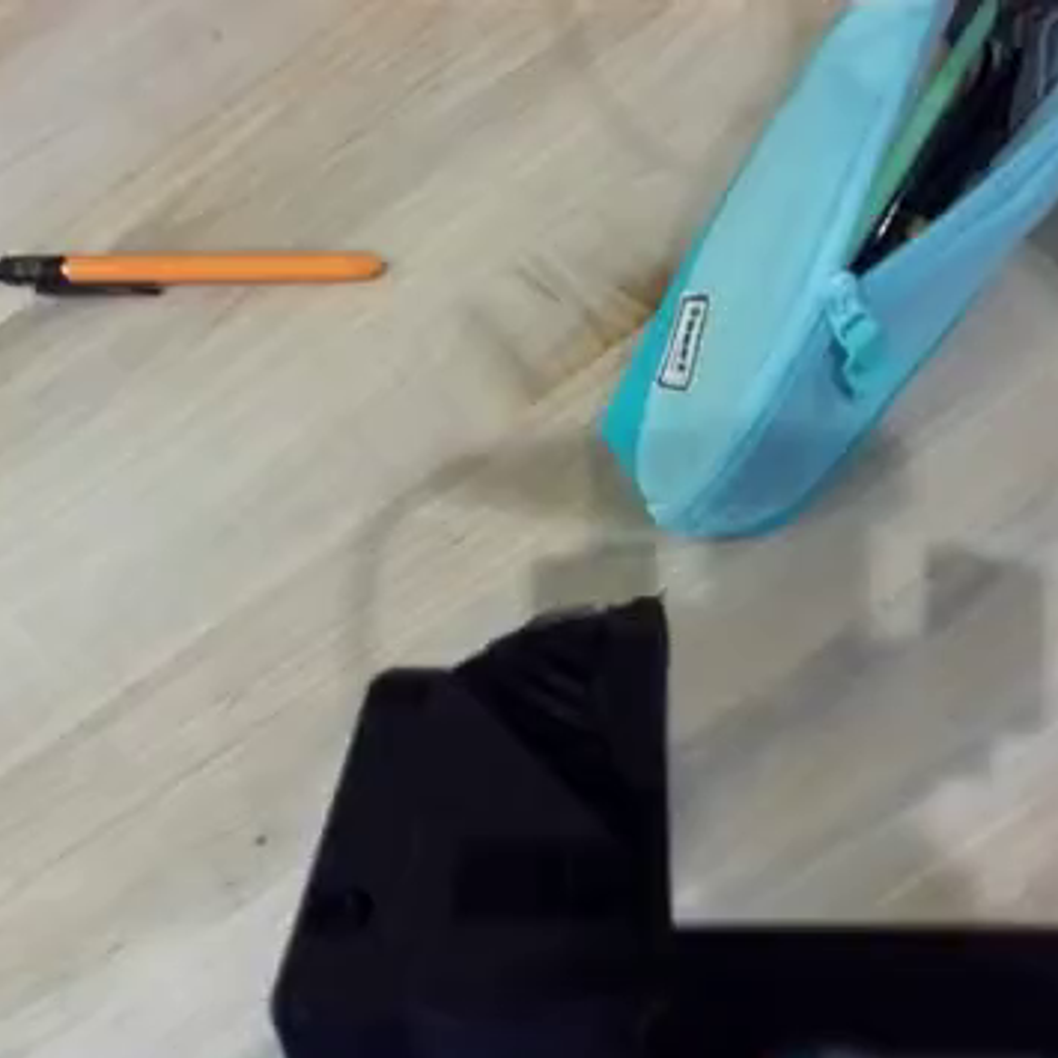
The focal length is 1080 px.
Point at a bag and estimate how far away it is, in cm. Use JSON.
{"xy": [788, 341], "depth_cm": 32.1}
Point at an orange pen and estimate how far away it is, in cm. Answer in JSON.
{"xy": [67, 272], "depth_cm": 39.2}
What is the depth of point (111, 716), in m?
0.40
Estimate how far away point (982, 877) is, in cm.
41.3
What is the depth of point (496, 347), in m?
0.41
